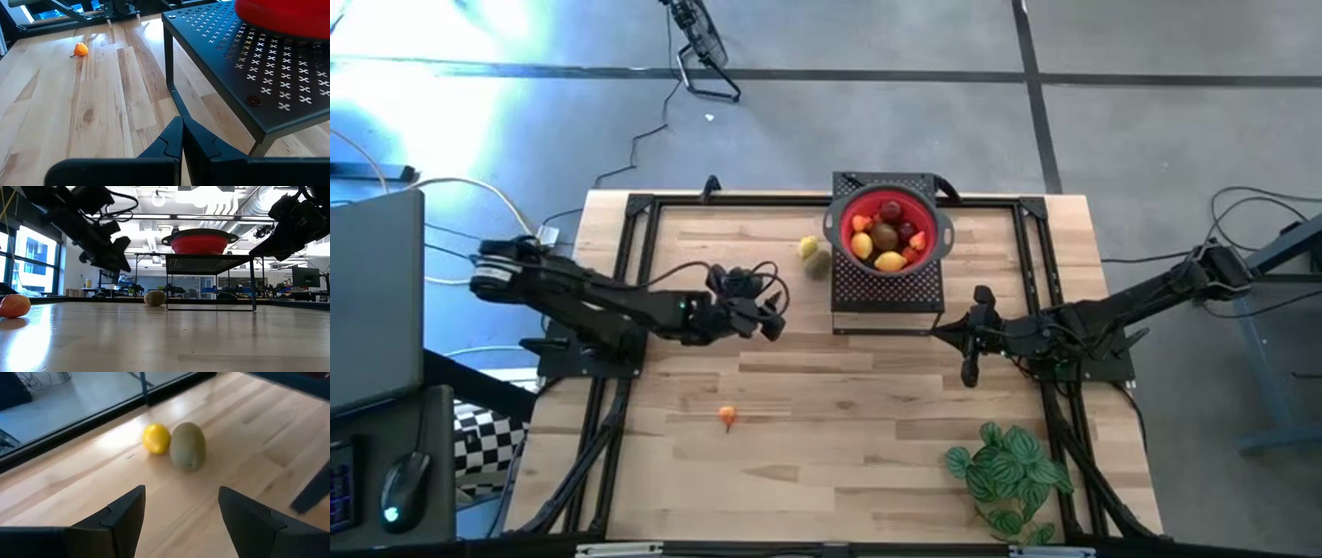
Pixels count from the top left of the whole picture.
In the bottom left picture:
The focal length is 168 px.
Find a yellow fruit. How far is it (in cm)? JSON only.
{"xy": [156, 438], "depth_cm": 23.5}
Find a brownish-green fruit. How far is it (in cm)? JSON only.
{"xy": [188, 445], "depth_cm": 21.4}
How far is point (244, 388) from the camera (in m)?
0.37
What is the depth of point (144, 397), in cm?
34.0
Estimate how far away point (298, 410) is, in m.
0.31
